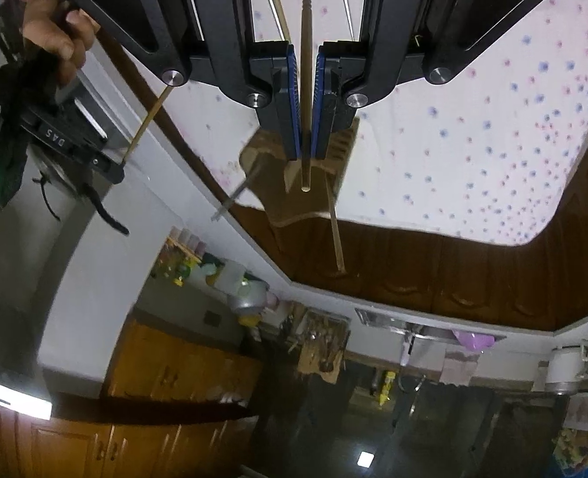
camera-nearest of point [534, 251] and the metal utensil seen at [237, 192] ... the metal utensil seen at [237, 192]
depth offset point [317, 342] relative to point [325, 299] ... 20.7 cm
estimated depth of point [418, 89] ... 29.1 cm
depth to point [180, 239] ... 113.0 cm
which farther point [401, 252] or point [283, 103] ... point [401, 252]
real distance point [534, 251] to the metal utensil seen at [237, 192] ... 146.8 cm
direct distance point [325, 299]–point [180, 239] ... 76.8 cm
